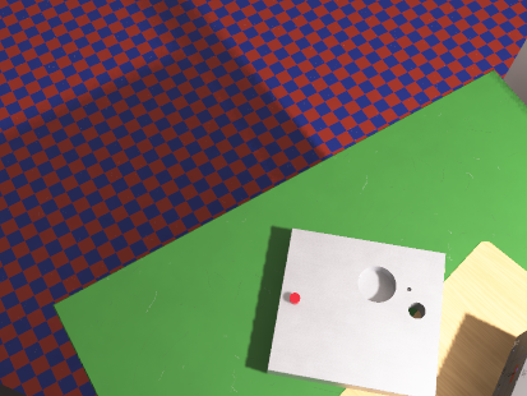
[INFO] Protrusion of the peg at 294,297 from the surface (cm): 0.8
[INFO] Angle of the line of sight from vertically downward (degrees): 27
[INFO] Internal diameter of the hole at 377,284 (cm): 5.3
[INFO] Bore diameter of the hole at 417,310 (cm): 2.3
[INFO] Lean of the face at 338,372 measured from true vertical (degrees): 90
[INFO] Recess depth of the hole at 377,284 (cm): 2.1
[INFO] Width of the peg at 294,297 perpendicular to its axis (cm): 1.5
